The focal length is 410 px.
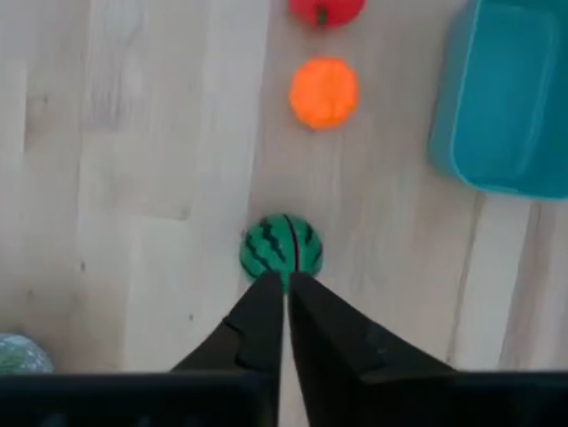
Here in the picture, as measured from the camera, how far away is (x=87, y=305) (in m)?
0.335

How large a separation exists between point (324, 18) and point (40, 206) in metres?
0.269

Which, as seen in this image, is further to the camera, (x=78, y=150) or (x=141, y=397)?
(x=78, y=150)

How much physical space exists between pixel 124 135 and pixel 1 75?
0.109 m

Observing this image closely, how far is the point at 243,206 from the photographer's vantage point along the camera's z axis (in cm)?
33.7

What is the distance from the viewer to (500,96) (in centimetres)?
34.2

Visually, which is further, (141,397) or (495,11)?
(495,11)

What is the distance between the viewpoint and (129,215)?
13.00 inches

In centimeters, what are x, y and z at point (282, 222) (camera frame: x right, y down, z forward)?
(-0.2, 0.7, 29.4)

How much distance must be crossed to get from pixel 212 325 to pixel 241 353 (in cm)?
29.9

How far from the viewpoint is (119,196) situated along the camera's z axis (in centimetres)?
32.8

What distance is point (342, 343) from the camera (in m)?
0.068

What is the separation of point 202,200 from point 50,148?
13.2cm

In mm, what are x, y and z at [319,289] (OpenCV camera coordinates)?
(8, 17, 93)

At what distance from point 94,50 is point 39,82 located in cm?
5.2

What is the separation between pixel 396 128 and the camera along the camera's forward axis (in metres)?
0.341

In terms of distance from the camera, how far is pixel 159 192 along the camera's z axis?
33.0cm

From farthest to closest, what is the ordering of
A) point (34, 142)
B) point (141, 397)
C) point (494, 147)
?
point (494, 147), point (34, 142), point (141, 397)

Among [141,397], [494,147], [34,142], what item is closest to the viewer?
[141,397]

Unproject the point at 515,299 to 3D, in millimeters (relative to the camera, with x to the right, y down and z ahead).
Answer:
(200, 75, 365)

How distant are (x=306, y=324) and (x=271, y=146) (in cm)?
26.4

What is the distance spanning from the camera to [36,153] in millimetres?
318

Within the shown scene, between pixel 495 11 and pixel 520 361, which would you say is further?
pixel 520 361
